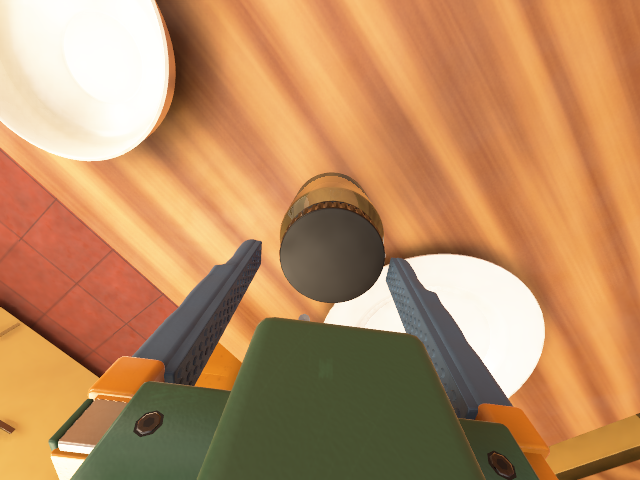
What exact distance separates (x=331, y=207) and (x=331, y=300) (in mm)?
62

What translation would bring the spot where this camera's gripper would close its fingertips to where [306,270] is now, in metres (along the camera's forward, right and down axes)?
(-0.005, -0.012, 0.006)

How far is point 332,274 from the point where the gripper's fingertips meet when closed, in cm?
1.0

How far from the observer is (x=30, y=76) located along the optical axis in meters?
0.221

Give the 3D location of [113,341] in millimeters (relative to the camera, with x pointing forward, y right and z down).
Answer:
(1563, -1227, 603)

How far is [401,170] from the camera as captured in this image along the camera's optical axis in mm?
255

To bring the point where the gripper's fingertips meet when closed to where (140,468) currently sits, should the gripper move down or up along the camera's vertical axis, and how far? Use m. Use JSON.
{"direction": "down", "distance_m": 0.024}

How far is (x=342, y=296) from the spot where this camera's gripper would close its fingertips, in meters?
0.026

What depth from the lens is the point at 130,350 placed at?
5.196 ft

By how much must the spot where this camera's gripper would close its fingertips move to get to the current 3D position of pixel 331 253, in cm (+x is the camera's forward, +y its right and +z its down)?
(-0.9, 0.4, -0.5)

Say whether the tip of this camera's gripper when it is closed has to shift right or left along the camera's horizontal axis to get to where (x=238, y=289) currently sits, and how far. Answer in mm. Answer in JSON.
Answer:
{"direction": "left", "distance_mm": 41}

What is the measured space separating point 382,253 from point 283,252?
0.195 feet

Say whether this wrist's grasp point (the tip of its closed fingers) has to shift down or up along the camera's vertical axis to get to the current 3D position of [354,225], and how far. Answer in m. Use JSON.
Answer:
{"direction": "up", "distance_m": 0.022}

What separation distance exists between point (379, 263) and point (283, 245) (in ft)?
0.194

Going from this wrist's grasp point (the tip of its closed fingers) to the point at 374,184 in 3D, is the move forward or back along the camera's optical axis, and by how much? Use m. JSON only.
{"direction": "forward", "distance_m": 0.093}

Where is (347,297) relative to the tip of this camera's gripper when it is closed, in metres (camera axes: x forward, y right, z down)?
(0.001, 0.015, 0.024)

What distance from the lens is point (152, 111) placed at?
0.229 m

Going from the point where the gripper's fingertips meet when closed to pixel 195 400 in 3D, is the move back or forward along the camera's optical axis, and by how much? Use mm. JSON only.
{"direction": "back", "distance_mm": 114}

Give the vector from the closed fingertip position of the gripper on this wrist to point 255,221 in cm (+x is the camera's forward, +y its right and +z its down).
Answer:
(11.1, -7.2, -3.3)

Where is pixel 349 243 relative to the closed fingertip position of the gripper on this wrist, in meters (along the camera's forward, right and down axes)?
(-0.012, 0.014, -0.011)
